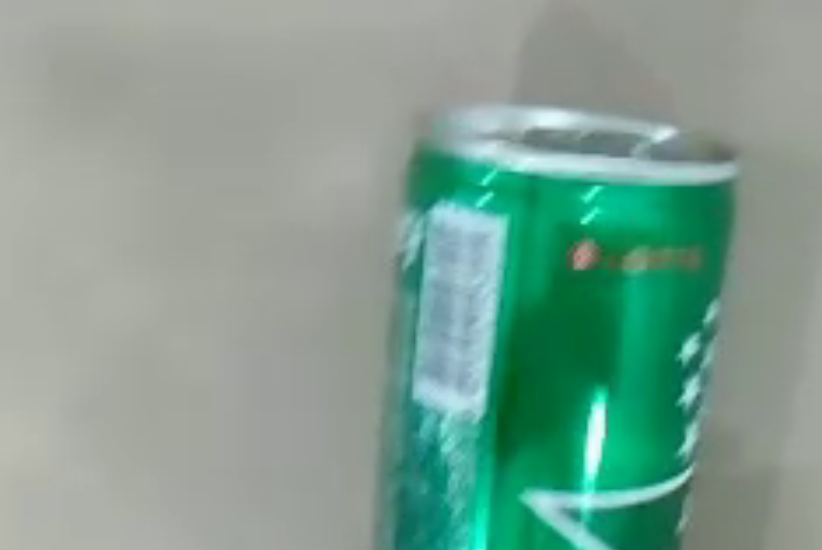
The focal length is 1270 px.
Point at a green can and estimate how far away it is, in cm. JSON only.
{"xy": [564, 236], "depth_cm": 17.3}
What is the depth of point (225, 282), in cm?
24.0
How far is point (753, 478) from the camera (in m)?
0.231
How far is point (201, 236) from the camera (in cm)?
23.8
